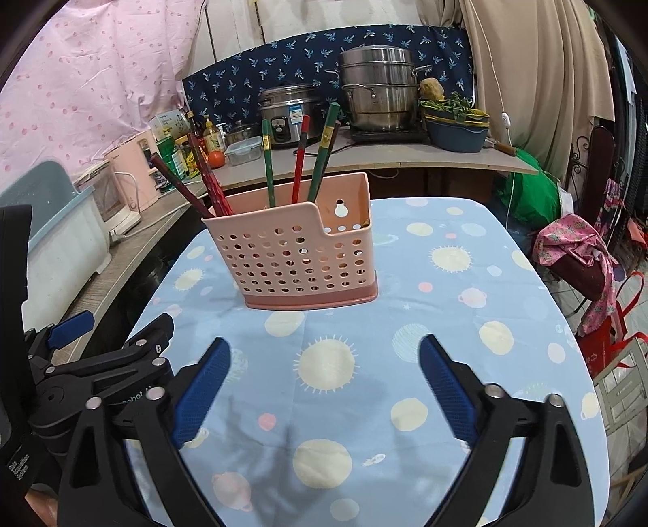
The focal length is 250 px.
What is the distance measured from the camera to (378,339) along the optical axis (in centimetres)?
27.0

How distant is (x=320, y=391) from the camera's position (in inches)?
9.31

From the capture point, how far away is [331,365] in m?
0.258

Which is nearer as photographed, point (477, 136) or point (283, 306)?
point (283, 306)

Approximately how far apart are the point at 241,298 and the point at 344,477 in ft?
0.918

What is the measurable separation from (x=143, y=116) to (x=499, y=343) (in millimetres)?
1396

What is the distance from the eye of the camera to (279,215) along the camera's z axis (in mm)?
237

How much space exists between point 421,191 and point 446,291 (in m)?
0.605

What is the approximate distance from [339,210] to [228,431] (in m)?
0.283

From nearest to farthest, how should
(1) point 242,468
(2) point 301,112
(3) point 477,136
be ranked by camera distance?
(1) point 242,468 < (3) point 477,136 < (2) point 301,112

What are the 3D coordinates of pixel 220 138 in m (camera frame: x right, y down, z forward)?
(-0.492, -0.626, 0.975)

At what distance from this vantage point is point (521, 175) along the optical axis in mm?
671

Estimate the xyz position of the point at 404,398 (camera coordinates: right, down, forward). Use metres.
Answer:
(0.077, 0.122, 0.213)

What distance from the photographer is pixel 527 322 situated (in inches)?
9.27

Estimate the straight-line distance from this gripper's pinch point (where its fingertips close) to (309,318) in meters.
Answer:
0.185

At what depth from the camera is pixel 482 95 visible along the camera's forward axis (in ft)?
2.428

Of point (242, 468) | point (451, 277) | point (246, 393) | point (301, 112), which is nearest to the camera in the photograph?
point (242, 468)

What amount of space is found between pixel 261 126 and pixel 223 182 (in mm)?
506

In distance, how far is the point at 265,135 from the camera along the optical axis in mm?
256

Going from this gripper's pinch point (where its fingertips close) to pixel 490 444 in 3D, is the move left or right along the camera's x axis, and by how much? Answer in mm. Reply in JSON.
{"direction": "right", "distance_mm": 39}

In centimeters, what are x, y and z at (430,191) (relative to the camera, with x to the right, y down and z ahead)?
(36.8, -28.2, 79.5)

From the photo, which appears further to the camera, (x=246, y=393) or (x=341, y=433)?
(x=246, y=393)

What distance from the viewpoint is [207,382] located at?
7.7cm

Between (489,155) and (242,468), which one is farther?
(489,155)

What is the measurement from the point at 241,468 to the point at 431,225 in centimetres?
45.5

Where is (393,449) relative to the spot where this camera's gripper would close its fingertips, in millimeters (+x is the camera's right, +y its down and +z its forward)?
(59, 121, 49)

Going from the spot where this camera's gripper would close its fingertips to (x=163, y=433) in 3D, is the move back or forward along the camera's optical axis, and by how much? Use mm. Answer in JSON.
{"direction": "back", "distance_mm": 83}
